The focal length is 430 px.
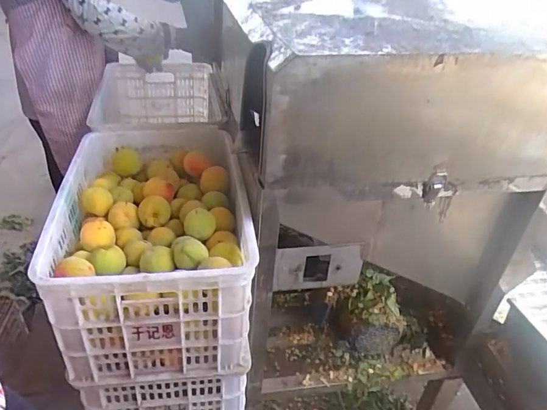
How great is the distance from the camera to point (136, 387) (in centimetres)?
80.4

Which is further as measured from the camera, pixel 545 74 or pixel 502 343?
pixel 502 343

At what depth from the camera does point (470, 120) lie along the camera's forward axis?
30.74 inches

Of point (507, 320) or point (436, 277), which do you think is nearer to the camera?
point (436, 277)

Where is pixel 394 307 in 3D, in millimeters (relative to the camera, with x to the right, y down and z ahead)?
(309, 267, 1132)

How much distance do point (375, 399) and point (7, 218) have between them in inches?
86.61

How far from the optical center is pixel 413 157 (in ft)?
2.54

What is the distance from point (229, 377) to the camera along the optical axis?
32.39 inches

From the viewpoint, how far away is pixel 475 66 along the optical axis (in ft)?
2.37

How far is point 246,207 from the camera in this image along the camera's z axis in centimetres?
80.4

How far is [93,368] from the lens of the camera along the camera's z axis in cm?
73.4

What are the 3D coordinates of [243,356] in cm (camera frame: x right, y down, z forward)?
(-5.7, 28.7, 80.1)

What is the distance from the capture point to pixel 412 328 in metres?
1.25

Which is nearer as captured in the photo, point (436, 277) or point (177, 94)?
point (436, 277)

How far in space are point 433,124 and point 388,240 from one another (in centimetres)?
29.3

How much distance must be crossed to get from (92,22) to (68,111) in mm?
257

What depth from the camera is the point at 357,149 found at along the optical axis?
0.77 m

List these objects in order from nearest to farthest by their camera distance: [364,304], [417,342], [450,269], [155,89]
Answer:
[450,269] → [364,304] → [417,342] → [155,89]

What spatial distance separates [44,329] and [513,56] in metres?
2.05

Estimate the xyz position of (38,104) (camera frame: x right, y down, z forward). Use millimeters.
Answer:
(-670, -286, 1157)

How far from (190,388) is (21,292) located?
1.57 metres

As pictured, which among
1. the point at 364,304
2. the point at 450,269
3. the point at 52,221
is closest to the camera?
the point at 52,221

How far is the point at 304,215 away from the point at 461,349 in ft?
2.41
